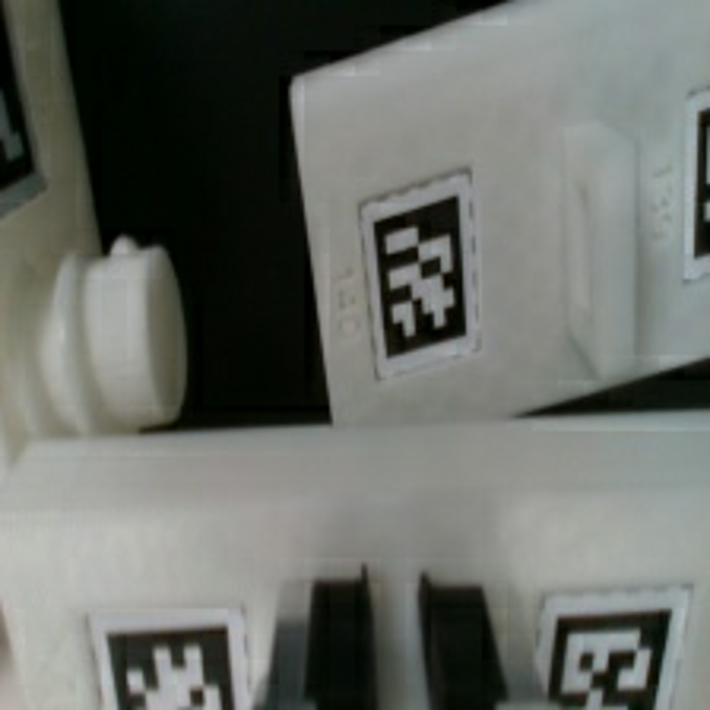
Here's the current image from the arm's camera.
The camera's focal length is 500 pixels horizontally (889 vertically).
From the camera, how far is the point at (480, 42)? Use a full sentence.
The point at (480, 42) is at a depth of 4.3 inches.

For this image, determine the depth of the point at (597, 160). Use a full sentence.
The distance between the lens and the point at (597, 160) is 4.0 inches.

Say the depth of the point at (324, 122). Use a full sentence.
The depth of the point at (324, 122) is 4.4 inches.

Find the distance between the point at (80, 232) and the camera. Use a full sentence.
The camera is separated from the point at (80, 232) by 4.7 inches.

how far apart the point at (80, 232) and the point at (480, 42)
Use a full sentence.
The distance separating the point at (80, 232) and the point at (480, 42) is roughly 3.8 inches.

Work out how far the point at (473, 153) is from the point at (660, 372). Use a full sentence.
Between the point at (473, 153) and the point at (660, 372), the distance is 2.6 inches.

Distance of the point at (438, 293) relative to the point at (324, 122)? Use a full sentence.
The point at (324, 122) and the point at (438, 293) sit about 1.4 inches from each other.

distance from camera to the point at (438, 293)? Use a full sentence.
The z-distance from the camera to the point at (438, 293) is 4.7 inches.

